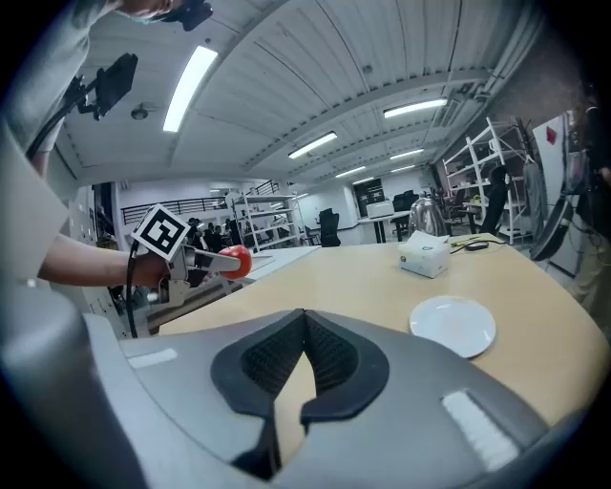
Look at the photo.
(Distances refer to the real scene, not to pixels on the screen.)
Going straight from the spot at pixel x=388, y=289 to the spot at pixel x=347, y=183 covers 5.44 m.
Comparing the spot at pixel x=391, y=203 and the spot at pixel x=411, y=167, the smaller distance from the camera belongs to the spot at pixel x=391, y=203.
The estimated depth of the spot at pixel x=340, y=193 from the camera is 5.07 m.
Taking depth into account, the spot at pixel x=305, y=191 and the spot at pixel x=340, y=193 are 1.41 m apart.
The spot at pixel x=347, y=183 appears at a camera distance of 5.13 m.
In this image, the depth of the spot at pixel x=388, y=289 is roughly 0.34 m.
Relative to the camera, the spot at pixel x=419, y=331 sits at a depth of 0.17 m.
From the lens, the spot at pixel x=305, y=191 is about 5.58 m away.
